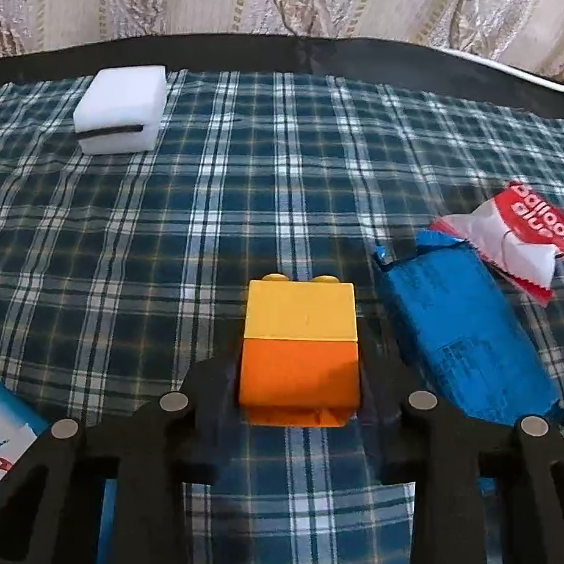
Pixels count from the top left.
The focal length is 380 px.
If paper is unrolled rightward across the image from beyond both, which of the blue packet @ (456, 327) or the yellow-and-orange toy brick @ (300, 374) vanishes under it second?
the blue packet
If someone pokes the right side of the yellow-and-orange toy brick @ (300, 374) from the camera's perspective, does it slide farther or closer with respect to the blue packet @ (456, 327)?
farther
